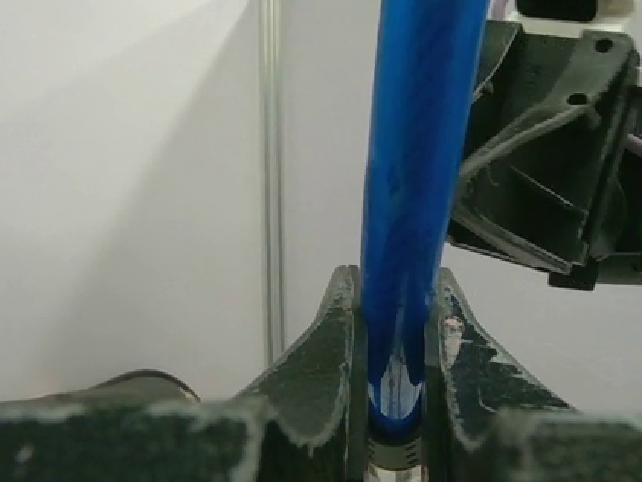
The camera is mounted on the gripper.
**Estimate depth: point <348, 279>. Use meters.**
0.126

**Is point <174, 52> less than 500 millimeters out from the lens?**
Nope.

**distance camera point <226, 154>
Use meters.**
1.109

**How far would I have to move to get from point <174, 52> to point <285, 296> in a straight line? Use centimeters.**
44.2

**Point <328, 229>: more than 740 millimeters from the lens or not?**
Yep.

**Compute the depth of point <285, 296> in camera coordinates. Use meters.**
1.173

